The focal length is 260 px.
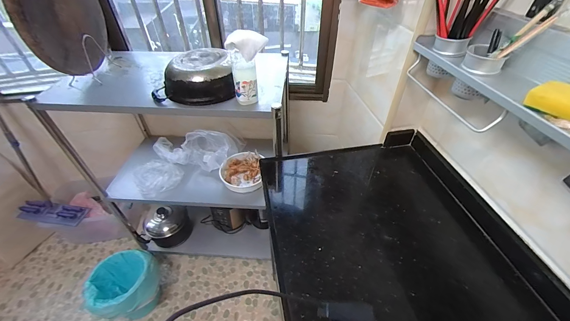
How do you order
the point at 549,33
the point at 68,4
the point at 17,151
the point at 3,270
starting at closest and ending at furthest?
the point at 549,33, the point at 68,4, the point at 17,151, the point at 3,270

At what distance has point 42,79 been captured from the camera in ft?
4.884

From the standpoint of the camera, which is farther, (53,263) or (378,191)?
(53,263)

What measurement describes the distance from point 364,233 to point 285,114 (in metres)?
0.753

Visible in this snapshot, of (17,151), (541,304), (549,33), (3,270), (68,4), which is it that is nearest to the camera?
(549,33)

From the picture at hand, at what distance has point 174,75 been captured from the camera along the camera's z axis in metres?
0.768

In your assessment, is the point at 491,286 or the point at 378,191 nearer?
the point at 491,286

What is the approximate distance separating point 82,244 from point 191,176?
2.799 feet

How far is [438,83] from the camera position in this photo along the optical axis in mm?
754

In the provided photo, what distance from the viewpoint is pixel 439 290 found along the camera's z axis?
55.7cm

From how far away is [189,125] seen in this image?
1574 millimetres

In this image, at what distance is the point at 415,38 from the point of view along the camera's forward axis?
2.165 feet

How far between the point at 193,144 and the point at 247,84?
1.965ft

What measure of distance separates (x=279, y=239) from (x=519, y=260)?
0.550 meters

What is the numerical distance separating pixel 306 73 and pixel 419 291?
1.337 m

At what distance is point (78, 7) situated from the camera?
2.589ft

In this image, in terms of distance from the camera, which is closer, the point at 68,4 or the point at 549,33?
the point at 549,33

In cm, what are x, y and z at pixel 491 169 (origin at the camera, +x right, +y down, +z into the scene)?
(51.3, 2.2, 63.5)

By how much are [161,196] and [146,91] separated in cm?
44.8

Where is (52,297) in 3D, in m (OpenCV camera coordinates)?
(-1.168, 0.684, 1.281)

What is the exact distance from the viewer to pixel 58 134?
87.8 centimetres

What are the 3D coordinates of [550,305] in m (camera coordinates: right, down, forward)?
(0.545, 0.296, 0.523)

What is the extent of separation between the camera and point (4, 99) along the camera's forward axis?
1.179 meters
